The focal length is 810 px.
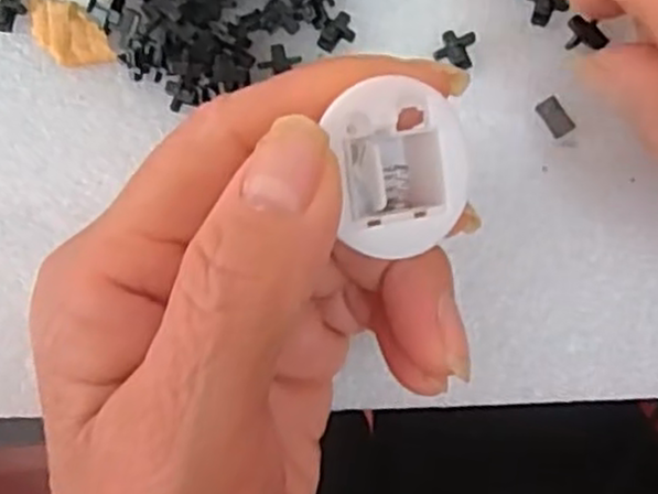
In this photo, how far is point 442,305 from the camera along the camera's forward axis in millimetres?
161

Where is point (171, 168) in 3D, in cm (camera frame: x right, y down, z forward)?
(-2.9, -1.4, 14.6)

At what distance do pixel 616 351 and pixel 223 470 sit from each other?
0.110m

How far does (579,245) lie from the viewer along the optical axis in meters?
0.201

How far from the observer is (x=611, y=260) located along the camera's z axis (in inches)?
7.85

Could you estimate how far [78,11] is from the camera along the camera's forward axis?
0.210 metres

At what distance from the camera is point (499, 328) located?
0.202m

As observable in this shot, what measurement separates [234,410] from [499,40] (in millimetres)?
125

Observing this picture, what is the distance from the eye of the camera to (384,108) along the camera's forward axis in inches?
5.79

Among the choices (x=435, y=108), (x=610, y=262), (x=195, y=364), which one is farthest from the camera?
(x=610, y=262)

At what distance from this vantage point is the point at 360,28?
0.208 metres

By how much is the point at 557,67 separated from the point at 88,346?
13.3cm

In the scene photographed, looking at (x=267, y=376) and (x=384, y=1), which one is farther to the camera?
(x=384, y=1)

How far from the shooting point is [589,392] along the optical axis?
198 millimetres

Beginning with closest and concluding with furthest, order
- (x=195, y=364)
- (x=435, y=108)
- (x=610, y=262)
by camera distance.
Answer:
1. (x=195, y=364)
2. (x=435, y=108)
3. (x=610, y=262)

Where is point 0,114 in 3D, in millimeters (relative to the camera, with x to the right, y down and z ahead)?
(-88, -36, 214)

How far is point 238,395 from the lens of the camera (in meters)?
0.129

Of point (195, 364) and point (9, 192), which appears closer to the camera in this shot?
point (195, 364)

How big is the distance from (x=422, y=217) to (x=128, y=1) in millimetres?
107

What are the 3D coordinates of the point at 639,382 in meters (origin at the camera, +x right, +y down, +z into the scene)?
(0.074, 0.032, 0.196)

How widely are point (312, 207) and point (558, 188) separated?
9.1 centimetres

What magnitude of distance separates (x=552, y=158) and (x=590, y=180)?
11 mm
